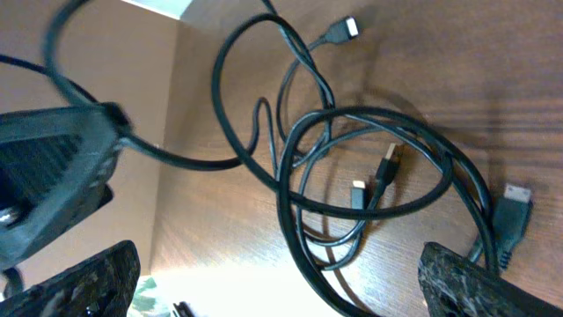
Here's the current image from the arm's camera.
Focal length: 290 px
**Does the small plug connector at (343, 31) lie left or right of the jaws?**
Right.

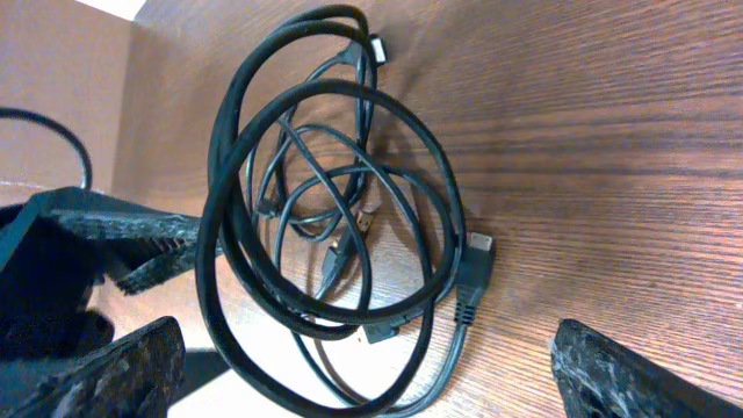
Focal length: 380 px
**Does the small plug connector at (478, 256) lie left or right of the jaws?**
Right.

